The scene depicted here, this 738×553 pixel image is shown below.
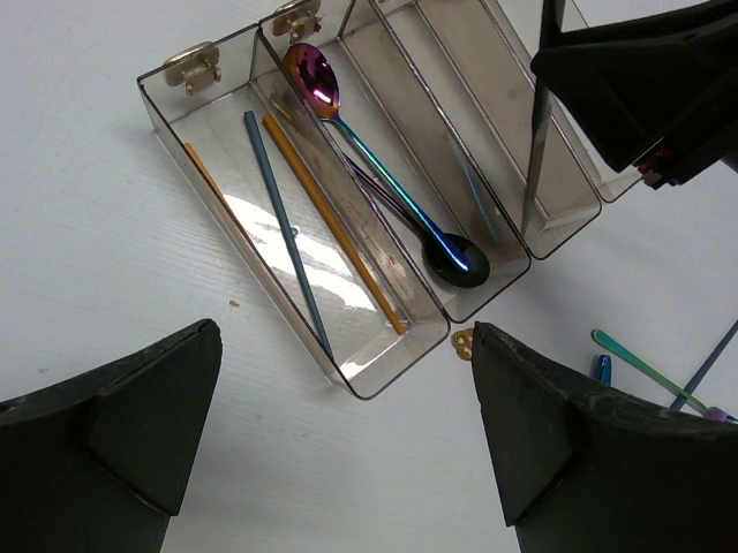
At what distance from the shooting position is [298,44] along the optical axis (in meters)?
0.32

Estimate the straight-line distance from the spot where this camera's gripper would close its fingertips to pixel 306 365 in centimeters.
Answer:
18.3

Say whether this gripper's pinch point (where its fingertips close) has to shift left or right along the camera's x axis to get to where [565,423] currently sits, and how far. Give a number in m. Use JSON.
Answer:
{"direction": "right", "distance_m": 0.042}

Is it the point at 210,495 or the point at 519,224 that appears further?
the point at 519,224

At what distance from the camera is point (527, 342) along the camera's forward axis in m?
0.38

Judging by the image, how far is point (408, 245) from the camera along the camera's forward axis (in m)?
0.35

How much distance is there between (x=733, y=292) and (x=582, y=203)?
24.2 centimetres

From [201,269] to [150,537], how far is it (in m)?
0.23

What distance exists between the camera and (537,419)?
0.303 feet

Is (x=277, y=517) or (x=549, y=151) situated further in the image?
(x=549, y=151)

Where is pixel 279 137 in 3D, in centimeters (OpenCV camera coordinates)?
(-5.8, -10.4, 32.7)

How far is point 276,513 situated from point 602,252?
35.1 centimetres

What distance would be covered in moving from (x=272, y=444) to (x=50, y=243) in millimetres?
195

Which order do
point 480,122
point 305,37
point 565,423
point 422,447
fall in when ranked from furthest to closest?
point 480,122
point 422,447
point 305,37
point 565,423

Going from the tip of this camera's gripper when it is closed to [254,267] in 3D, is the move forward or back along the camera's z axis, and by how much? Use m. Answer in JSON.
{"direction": "forward", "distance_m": 0.165}

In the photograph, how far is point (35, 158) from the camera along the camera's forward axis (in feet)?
0.93

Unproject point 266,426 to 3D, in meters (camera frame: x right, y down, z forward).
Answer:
(-0.065, 0.101, 0.312)

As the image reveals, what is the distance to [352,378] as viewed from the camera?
331 mm

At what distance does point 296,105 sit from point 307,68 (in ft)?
0.15

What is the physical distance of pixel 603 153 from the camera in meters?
0.24

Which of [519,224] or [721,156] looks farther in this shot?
[519,224]

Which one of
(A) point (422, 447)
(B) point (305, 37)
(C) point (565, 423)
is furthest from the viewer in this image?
(A) point (422, 447)

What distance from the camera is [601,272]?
0.41m

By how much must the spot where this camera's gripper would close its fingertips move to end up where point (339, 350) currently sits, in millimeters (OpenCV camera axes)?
(-10, 35, 183)

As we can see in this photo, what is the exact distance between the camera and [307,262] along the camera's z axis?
1.082 ft

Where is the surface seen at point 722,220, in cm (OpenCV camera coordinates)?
(37.4, -6.2, 46.2)

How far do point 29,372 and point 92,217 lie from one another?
0.339ft
